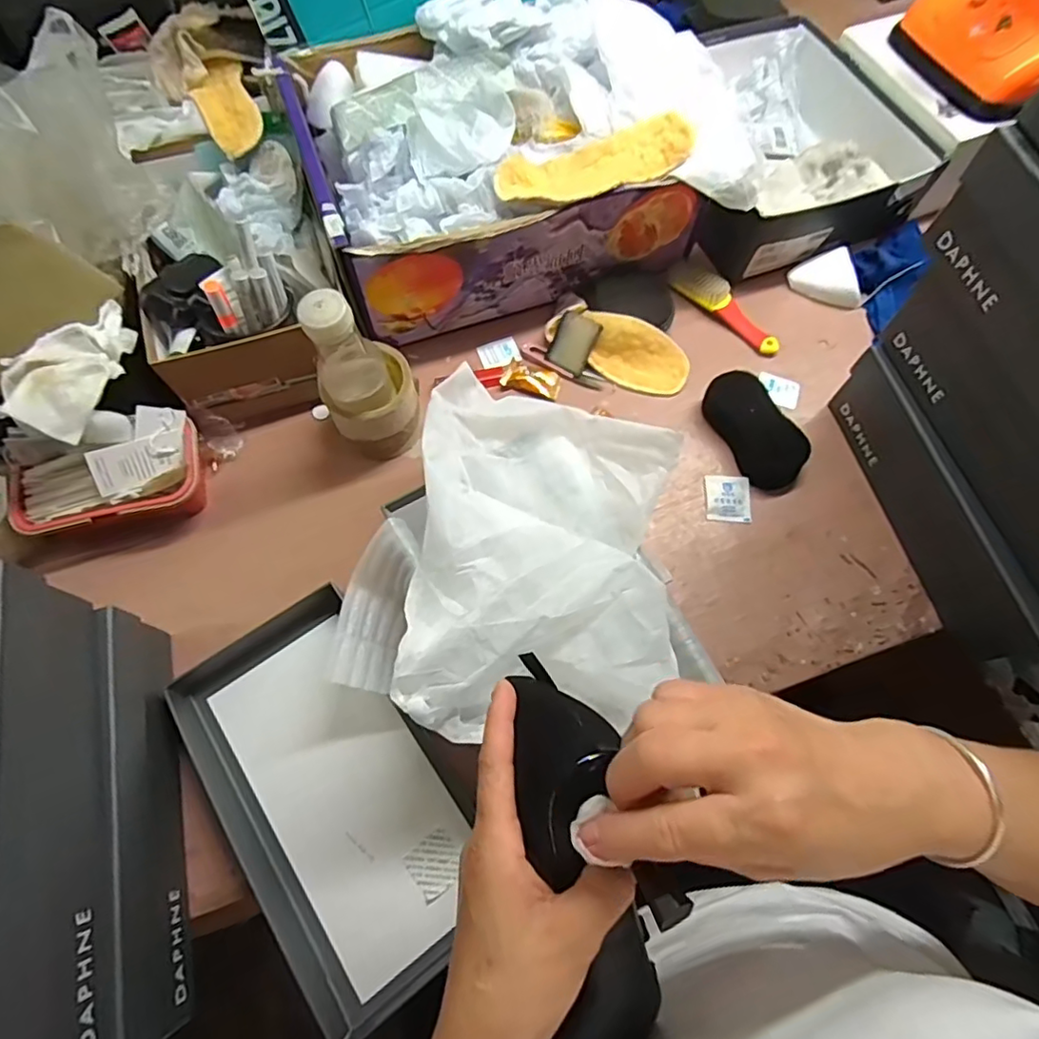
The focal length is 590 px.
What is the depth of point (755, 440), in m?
0.61
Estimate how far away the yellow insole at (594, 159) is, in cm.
58.1
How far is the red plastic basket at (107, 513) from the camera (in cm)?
57.5
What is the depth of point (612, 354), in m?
0.66
